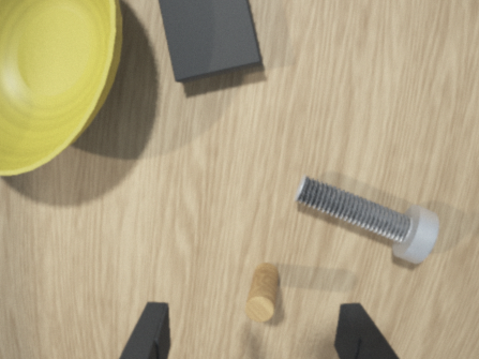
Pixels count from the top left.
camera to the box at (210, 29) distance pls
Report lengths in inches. about 9.7 inches
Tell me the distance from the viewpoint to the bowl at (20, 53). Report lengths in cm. about 28.5 centimetres
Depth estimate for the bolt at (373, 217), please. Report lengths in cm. about 24.9 centimetres
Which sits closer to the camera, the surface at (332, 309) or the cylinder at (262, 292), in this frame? the cylinder at (262, 292)
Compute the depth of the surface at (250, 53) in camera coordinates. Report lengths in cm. about 24.6 centimetres
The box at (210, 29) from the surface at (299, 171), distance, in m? about 0.114 metres
